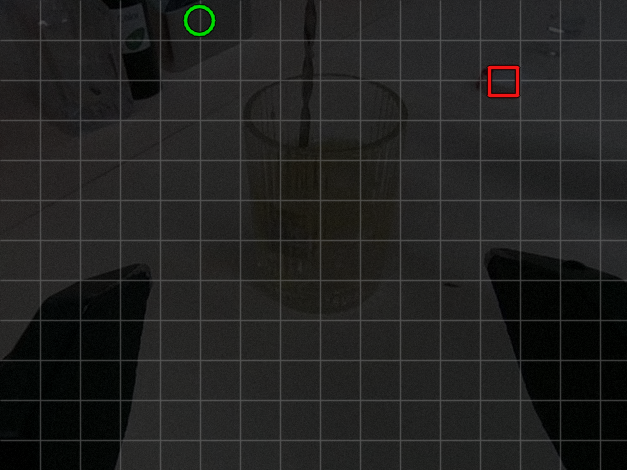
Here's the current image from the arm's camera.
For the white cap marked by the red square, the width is 4.0 centimetres.
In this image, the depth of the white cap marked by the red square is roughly 39.1 centimetres.
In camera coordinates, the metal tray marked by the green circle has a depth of 44.4 centimetres.
